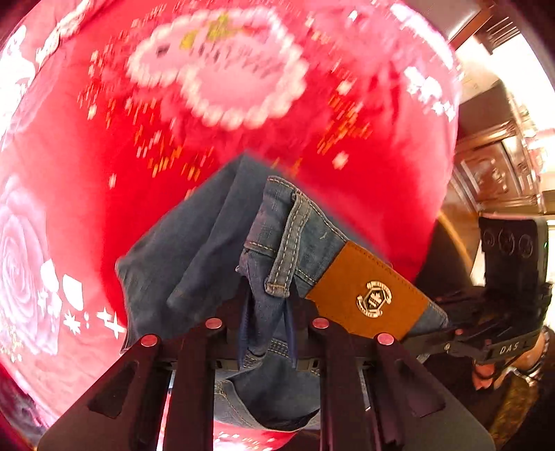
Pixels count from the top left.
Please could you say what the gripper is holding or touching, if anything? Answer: The dark blue denim garment
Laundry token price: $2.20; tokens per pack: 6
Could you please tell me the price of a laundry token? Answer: The price of a laundry token is $2.20.
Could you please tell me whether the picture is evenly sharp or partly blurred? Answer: It is partly blurred, with some soft areas in the red fabric and the background.
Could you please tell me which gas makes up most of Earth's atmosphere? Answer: Nitrogen
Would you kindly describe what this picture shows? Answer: A black gripper reaches over a dark blue denim garment with a brown patch, lying on a red patterned fabric, with wooden furniture off to the side.
Is it the case that the red blanket @ <104, 145> lies farther from the camera than the spot at pixel <325, 337>? Answer: yes
From where this photo was taken, how far away is the point @ <221, 66> (cm)? Reply in plain English. Answer: The camera is 18.8 centimeters from the point @ <221, 66>.
What is the distance between the camera and the spot at pixel <269, 302> (cm)? Reply in plain English. Answer: Looks like 10.3 centimeters.
